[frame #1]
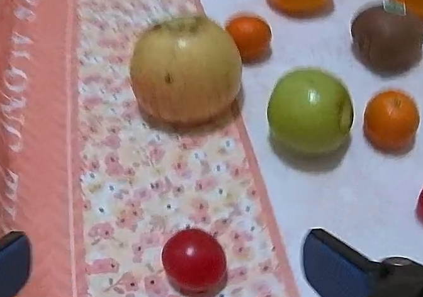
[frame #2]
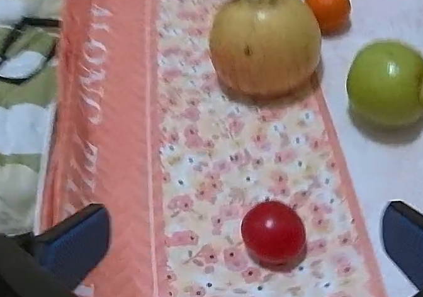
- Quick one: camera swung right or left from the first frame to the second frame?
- left
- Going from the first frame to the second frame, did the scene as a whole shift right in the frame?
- yes
